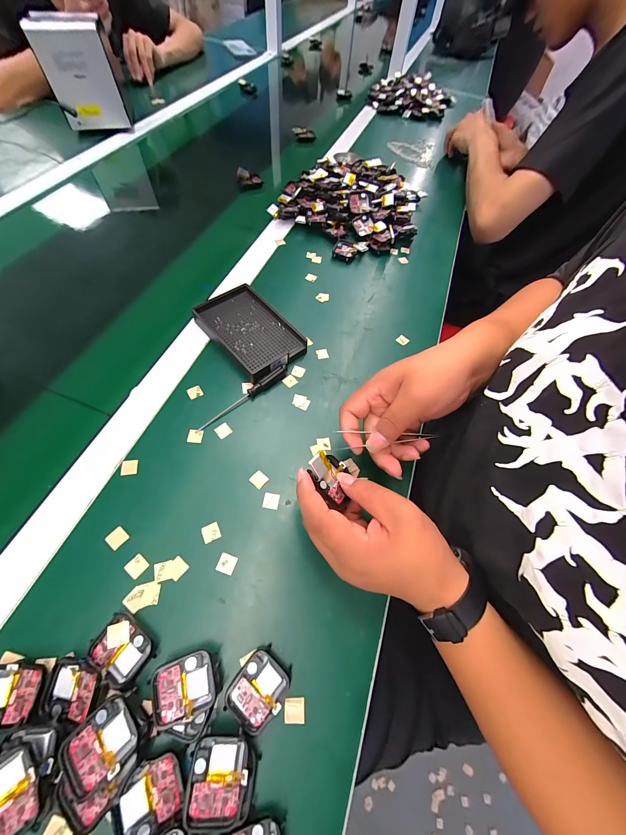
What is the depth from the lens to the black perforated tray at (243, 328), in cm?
39.5
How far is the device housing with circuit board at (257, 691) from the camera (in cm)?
22.9
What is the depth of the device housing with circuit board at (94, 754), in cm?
19.3
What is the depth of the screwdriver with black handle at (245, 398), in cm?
34.8
